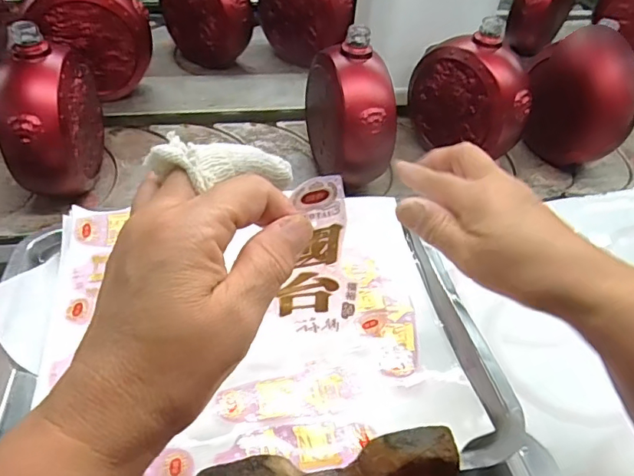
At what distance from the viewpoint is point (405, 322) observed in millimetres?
405

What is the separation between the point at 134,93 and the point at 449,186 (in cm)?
49.3

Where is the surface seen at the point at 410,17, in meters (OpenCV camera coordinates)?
(0.106, -0.250, 0.588)

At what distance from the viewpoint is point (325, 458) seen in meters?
0.306

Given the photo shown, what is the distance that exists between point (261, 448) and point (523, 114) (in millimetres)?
415

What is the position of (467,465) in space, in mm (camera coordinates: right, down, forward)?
(90, 135, 309)

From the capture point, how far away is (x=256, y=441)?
12.34 inches

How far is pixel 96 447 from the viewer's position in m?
0.169

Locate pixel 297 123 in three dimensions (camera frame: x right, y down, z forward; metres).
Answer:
(-0.024, -0.141, 0.643)

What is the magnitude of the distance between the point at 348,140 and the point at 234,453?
30.0 cm

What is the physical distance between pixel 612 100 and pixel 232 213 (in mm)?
532

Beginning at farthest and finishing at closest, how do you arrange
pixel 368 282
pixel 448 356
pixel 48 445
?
pixel 368 282
pixel 448 356
pixel 48 445

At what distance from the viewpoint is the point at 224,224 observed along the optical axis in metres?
0.197

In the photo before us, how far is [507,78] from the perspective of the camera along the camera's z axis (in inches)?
20.51

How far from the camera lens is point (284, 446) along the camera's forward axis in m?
0.311

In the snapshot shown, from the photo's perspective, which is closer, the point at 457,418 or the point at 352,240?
the point at 457,418

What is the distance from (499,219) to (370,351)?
147 mm

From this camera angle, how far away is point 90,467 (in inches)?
6.60

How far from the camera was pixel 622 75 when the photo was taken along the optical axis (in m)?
0.549

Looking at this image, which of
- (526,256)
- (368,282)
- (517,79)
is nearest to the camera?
(526,256)

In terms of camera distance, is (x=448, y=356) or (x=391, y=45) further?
(x=391, y=45)

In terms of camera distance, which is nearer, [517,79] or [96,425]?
[96,425]

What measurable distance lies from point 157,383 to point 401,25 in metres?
0.528
